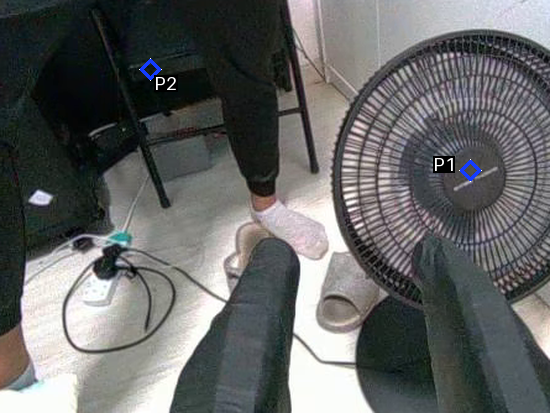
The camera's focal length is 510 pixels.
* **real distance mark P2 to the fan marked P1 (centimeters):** 74.3
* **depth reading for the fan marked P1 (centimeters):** 57.7
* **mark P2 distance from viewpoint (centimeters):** 107.7
